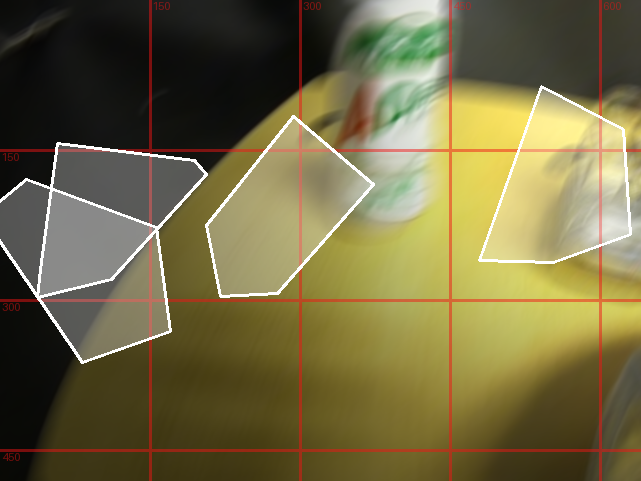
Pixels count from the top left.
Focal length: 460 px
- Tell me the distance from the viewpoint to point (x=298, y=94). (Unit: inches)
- 19.6 in.
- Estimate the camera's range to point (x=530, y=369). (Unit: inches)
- 7.6 in.
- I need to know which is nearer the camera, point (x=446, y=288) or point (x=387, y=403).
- Point (x=387, y=403).
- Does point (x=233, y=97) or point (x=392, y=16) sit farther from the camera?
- Point (x=233, y=97).
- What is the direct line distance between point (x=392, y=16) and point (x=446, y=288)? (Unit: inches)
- 6.6 in.
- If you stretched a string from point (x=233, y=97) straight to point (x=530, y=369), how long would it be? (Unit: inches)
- 21.9 in.
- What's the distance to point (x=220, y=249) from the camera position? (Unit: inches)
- 11.2 in.
